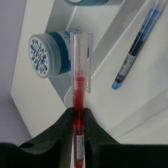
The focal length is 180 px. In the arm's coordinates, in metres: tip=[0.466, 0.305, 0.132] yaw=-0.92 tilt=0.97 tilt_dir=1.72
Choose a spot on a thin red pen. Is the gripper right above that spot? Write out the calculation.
Thin red pen: at (79, 96)
Where the gripper would land: (152, 82)
Error right in the image ≈ 0.007 m, ignoring height (the point only appears left of the landing spot because of the viewpoint)
Error up in the image ≈ 0.020 m, ignoring height (the point only appears below the landing spot because of the viewpoint)
Image right, in the arm's axes = (cos(yaw), sin(yaw)) = (cos(-0.92), sin(-0.92)) = (0.606, -0.796)
Image up, in the arm's axes = (-sin(yaw), cos(yaw)) = (0.796, 0.606)
Move = error right × image right + error up × image up = 0.007 × (0.606, -0.796) + 0.020 × (0.796, 0.606) = (0.020, 0.007) m
Target = tip + move = (0.466, 0.305) + (0.020, 0.007) = (0.486, 0.312) m
Length of the move = √(0.020² + 0.007²) = 0.021 m
Lined up (within 0.02 m)? 0.021 ≥ 0.02, so no
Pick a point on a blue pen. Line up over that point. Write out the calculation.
Blue pen: at (138, 44)
Where the gripper would land: (152, 82)
Error right in the image ≈ -0.020 m
Error up in the image ≈ 0.042 m
Image right, in the arm's axes = (cos(yaw), sin(yaw)) = (cos(-0.92), sin(-0.92)) = (0.606, -0.796)
Image up, in the arm's axes = (-sin(yaw), cos(yaw)) = (0.796, 0.606)
Move = error right × image right + error up × image up = -0.020 × (0.606, -0.796) + 0.042 × (0.796, 0.606) = (0.021, 0.041) m
Target = tip + move = (0.466, 0.305) + (0.021, 0.041) = (0.487, 0.346) m
Length of the move = √(0.021² + 0.041²) = 0.046 m
Lined up before the move (within 0.02 m)? 0.046 ≥ 0.02, so no
